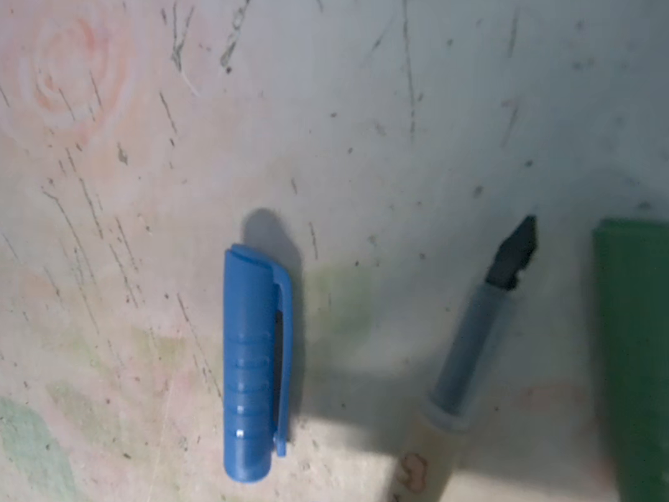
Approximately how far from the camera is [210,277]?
111 mm

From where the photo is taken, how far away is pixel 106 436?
0.420 feet

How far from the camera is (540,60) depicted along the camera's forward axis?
0.297 feet

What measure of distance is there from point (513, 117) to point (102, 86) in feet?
0.33

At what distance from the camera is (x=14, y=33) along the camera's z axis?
0.11 meters

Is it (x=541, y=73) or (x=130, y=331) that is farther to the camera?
(x=130, y=331)

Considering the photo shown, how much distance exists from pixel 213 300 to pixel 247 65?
2.23 inches

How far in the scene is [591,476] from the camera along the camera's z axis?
99 mm

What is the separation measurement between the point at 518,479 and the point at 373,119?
8.3 cm

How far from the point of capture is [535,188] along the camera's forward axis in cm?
9.4

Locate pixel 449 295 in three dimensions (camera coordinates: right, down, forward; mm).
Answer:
(24, 10, 100)

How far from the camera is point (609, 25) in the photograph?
0.288ft

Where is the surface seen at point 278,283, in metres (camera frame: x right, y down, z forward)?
(-0.015, 0.008, 0.104)

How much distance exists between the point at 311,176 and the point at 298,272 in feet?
0.07

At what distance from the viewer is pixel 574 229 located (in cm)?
9.3

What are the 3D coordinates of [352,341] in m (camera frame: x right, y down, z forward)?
(0.004, 0.021, 0.106)

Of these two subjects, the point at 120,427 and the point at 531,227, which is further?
the point at 120,427

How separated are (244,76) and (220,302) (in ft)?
0.18

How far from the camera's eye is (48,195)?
0.12 metres

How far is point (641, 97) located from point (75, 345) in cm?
15.4
